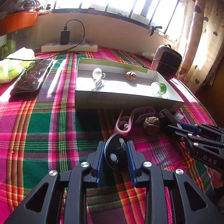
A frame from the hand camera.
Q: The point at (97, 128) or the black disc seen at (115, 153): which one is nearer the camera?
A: Should be the black disc seen at (115, 153).
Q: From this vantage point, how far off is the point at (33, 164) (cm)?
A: Estimated at 9.0 cm.
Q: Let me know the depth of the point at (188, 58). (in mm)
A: Roughly 425 mm.
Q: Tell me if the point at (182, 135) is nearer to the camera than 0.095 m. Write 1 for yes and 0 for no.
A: 0
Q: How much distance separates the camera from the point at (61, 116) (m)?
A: The point at (61, 116) sits about 0.149 m away.
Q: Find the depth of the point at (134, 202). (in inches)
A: Close to 3.4 in.
